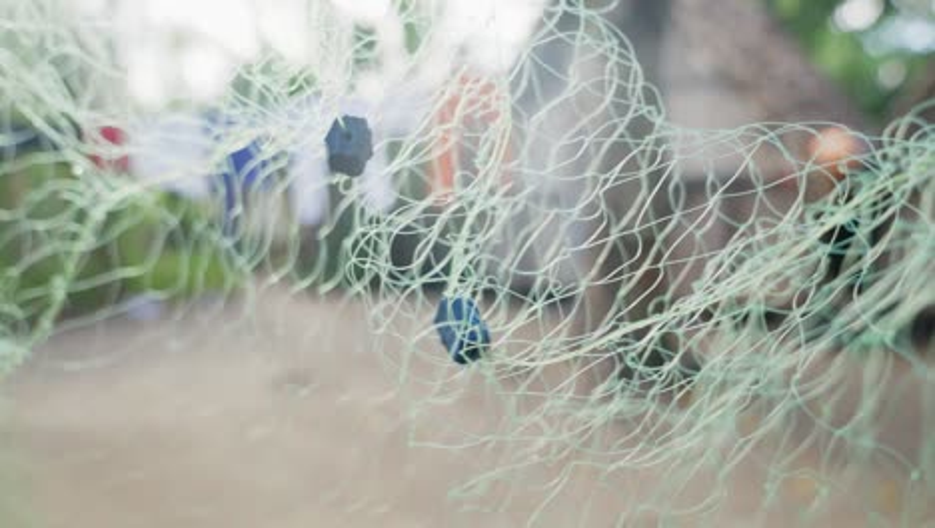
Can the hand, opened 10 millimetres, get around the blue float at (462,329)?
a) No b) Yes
a) No
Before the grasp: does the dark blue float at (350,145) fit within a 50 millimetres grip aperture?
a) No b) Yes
b) Yes
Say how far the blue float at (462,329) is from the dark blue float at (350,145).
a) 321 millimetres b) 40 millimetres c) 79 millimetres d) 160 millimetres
d) 160 millimetres
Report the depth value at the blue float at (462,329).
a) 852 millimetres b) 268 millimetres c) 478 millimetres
a) 852 millimetres
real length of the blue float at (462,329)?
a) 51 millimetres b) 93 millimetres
a) 51 millimetres
